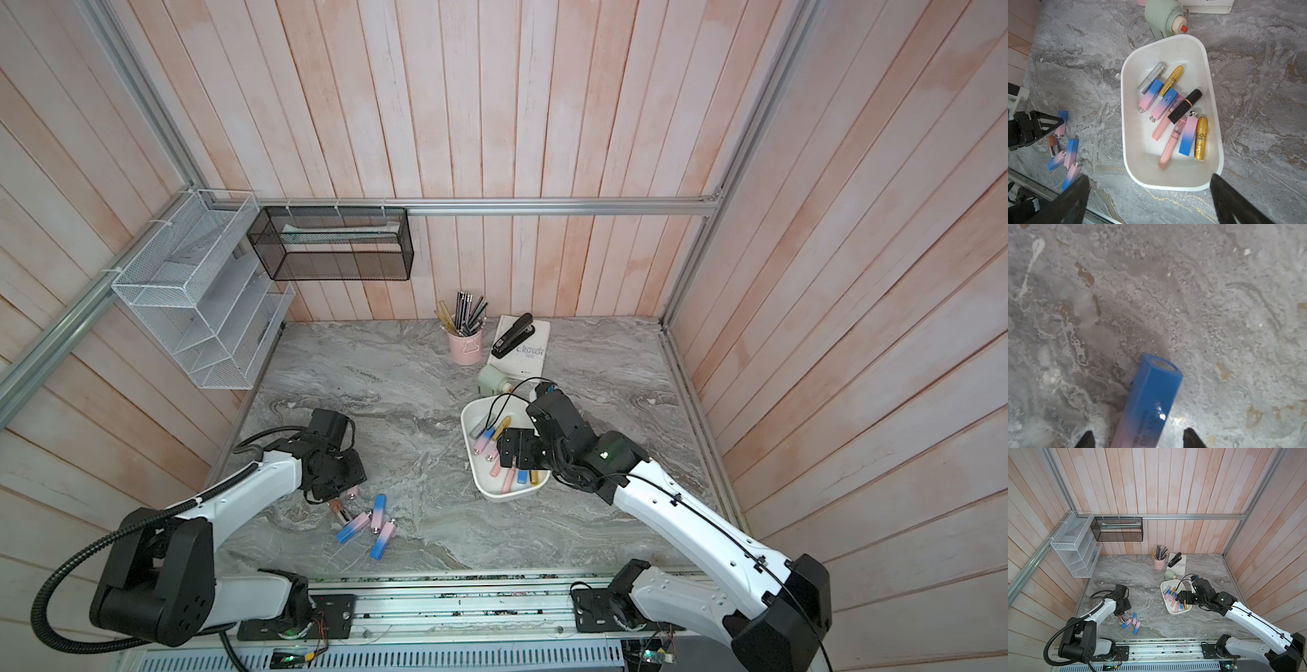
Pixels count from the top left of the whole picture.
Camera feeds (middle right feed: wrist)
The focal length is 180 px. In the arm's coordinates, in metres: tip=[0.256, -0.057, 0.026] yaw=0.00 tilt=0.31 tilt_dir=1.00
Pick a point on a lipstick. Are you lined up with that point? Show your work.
Lipstick: at (1151, 398)
Going straight down, the gripper lands at: (1139, 436)
Offset right in the image: about 0.005 m
Offset up in the image: about 0.024 m
Image right, in the arm's axes = (cos(yaw), sin(yaw)) = (cos(0.00), sin(0.00)) = (1.000, 0.000)
Image up, in the arm's axes = (-sin(yaw), cos(yaw)) = (0.000, 1.000)
Move = offset right * image right + offset up * image up = 0.005 * (1.000, 0.000) + 0.024 * (0.000, 1.000) = (0.005, 0.024) m
Goal = tip + move = (0.256, -0.057) + (0.005, 0.024) = (0.261, -0.033) m
Distance to move = sqrt(0.005^2 + 0.024^2) = 0.025 m
Lined up (within 0.02 m)? 0.025 >= 0.02, so no
